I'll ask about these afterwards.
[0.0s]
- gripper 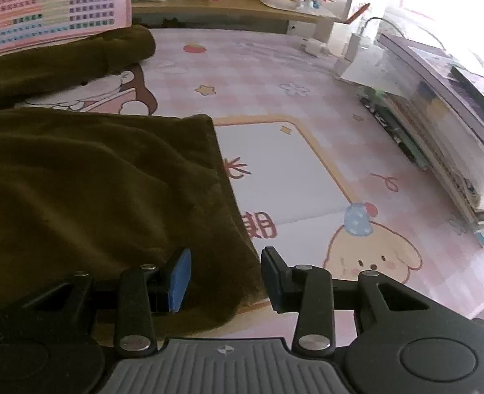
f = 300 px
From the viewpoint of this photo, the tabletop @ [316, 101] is 38.2 cm away.
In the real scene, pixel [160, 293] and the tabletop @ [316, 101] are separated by 35.7 cm, point to point.
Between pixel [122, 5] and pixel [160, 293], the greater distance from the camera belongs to pixel [122, 5].
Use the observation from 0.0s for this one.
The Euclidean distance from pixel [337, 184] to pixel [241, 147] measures 9.9 cm.
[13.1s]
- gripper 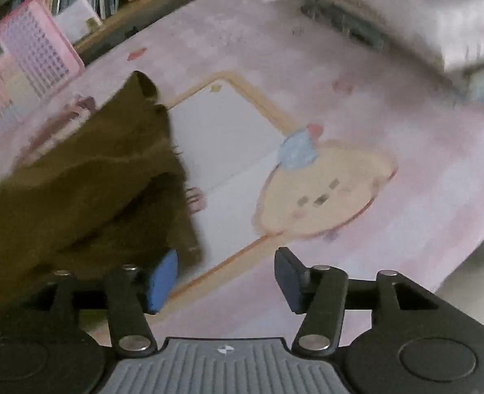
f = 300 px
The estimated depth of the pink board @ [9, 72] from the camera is 43.1 cm.
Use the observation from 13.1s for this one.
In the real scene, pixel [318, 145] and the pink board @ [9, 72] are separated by 58.9 cm, point to point.
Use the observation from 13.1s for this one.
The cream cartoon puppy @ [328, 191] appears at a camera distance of 20.9 cm.
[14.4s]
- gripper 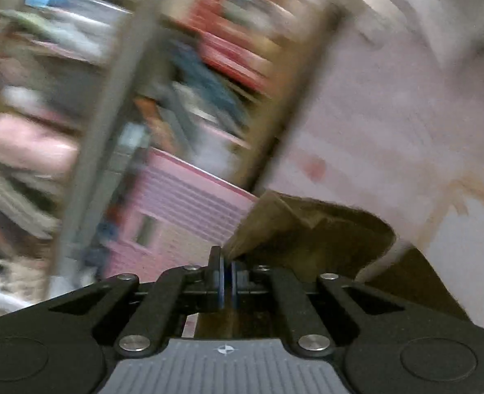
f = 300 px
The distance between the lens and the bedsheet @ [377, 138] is 34.0 cm.
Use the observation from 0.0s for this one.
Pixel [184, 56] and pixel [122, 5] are 18.0 cm apart.
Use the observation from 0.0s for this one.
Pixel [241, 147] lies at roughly 28.8 cm from the camera.
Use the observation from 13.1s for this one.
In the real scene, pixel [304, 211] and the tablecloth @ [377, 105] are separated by 11.7 cm, point to point.
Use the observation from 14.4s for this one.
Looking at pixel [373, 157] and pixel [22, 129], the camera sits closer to pixel [373, 157].
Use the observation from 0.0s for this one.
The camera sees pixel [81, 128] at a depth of 24.5 cm.
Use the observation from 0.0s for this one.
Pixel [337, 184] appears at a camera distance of 27.7 cm.
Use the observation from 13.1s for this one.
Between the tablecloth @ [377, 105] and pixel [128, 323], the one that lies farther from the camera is the tablecloth @ [377, 105].
